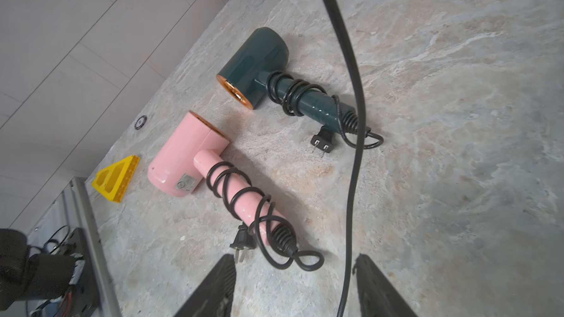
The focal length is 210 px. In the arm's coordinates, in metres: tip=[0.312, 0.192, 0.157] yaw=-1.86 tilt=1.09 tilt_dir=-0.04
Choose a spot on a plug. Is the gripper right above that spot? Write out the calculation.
Plug: pixel (321, 141)
Going straight down, the gripper lands at: (357, 278)
Gap right in the picture ≈ -0.021 m
Gap up in the picture ≈ 0.138 m
Picture right, in the arm's axes = (cos(yaw), sin(yaw)) = (cos(-1.86), sin(-1.86)) = (-0.285, -0.958)
Picture up, in the arm's axes = (-sin(yaw), cos(yaw)) = (0.958, -0.285)
Move = gap right × picture right + gap up × picture up = -0.021 × (-0.285, -0.958) + 0.138 × (0.958, -0.285) = (0.138, -0.019) m
Goal = tip + move = (0.312, 0.192) + (0.138, -0.019) = (0.450, 0.173) m
Distance to move = √(0.138² + (-0.019)²) = 0.139 m
Lined up (within 0.02 m)? 0.139 ≥ 0.02, so no
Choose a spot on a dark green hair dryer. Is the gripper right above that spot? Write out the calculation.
Dark green hair dryer: pixel (251, 76)
Going straight down, the gripper lands at: (357, 278)
Gap right in the picture ≈ -0.116 m
Gap up in the picture ≈ 0.251 m
Picture right, in the arm's axes = (cos(yaw), sin(yaw)) = (cos(-1.86), sin(-1.86)) = (-0.285, -0.958)
Picture up, in the arm's axes = (-sin(yaw), cos(yaw)) = (0.958, -0.285)
Move = gap right × picture right + gap up × picture up = -0.116 × (-0.285, -0.958) + 0.251 × (0.958, -0.285) = (0.274, 0.040) m
Goal = tip + move = (0.312, 0.192) + (0.274, 0.040) = (0.586, 0.232) m
Distance to move = √(0.274² + 0.040²) = 0.277 m
Lined up (within 0.02 m)? 0.277 ≥ 0.02, so no
